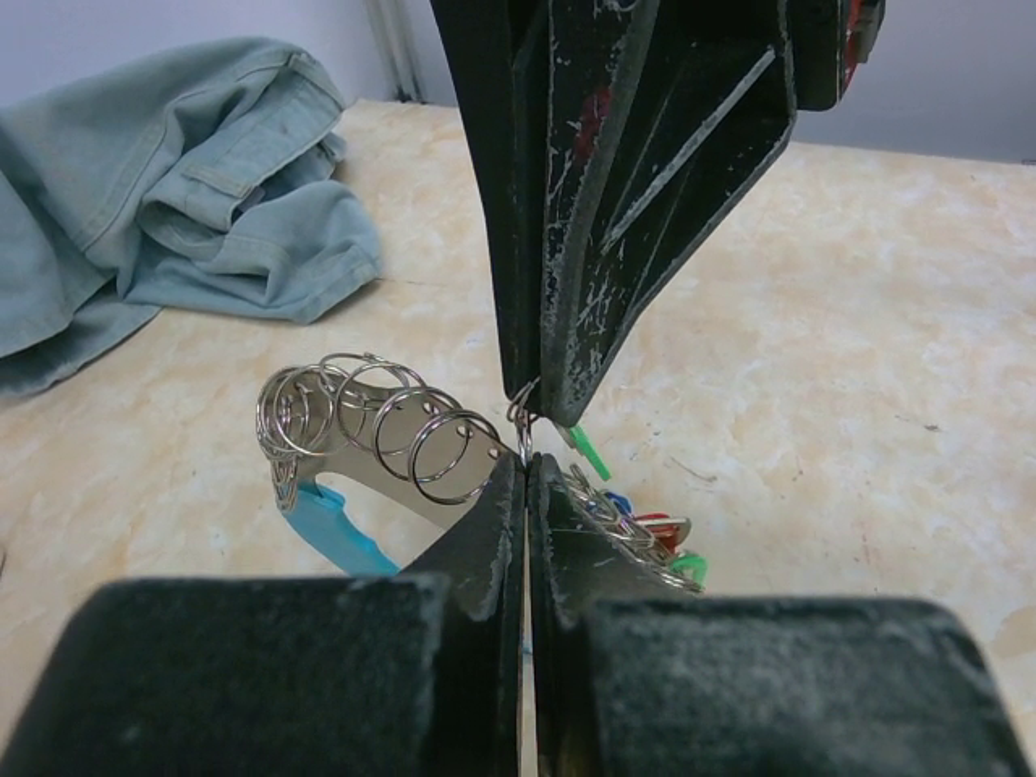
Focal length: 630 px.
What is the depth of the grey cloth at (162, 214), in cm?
44.4
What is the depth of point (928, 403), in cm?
33.6
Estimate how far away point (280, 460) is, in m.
0.172
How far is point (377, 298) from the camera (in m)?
0.467
